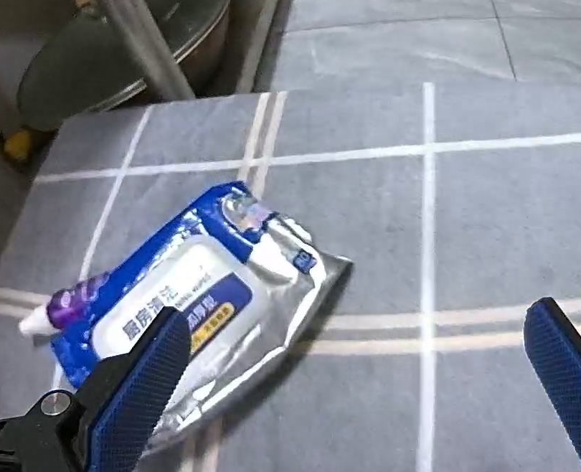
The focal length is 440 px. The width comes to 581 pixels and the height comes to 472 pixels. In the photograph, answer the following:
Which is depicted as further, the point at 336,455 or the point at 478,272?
the point at 478,272

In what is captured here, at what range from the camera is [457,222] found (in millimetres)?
253

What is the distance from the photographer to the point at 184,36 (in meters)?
0.440

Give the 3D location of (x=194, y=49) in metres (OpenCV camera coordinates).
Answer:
(-0.110, -0.199, 0.445)

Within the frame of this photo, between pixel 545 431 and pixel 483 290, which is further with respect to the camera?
pixel 483 290

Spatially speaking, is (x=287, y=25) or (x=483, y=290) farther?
(x=287, y=25)

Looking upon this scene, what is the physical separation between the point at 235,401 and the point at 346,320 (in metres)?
0.080

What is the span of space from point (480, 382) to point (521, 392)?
0.022 metres

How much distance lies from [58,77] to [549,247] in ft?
1.858

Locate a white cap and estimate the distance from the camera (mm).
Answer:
[37,322], 280 mm

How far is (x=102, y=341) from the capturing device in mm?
230

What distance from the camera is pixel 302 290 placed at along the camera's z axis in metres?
0.241

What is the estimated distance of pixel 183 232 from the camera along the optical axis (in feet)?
0.852

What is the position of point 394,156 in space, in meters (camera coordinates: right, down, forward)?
(0.069, -0.053, 0.288)

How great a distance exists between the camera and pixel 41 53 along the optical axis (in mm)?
549

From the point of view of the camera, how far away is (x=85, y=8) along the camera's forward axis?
1.487 ft

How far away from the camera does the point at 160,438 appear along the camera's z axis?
0.695 ft

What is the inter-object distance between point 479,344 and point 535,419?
0.052m
